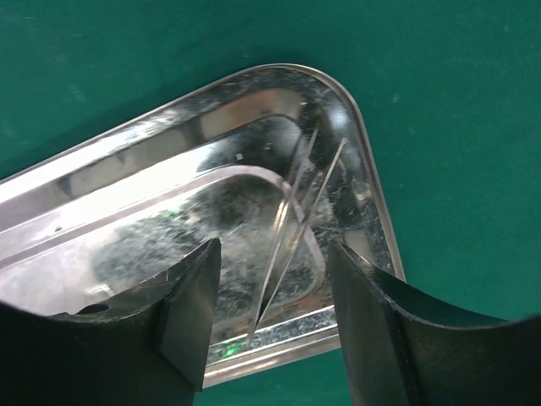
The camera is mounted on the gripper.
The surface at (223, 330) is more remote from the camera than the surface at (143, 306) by 12.5 cm.
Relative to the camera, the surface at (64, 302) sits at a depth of 18.0 cm.
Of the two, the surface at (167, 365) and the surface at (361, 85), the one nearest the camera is the surface at (167, 365).
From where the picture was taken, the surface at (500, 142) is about 14.6 cm away.
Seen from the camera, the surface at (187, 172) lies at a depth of 14.5 cm.
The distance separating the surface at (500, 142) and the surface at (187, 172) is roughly 13.9 cm.
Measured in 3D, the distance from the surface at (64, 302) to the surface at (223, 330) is 8.9 cm.
